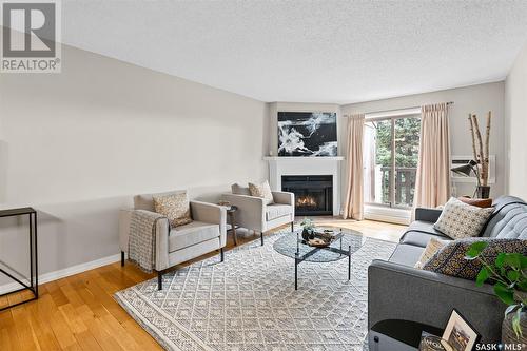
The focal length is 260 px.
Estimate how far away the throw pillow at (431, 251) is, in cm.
168.4
